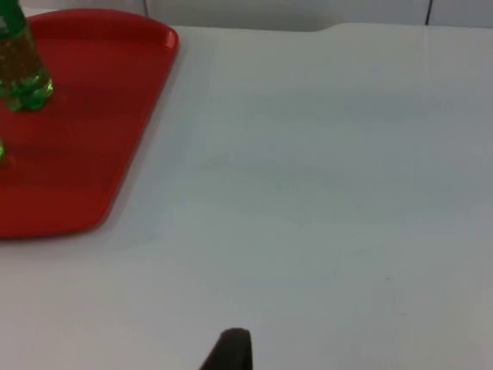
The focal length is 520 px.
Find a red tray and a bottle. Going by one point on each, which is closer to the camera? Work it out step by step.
Red tray: pixel (107, 58), depth ≈ 69.1 cm
Bottle: pixel (26, 81), depth ≈ 60.1 cm
Comparison: 60.1 < 69.1
Answer: bottle
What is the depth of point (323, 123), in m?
0.59
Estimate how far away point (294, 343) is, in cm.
42.0
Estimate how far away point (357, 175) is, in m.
0.54
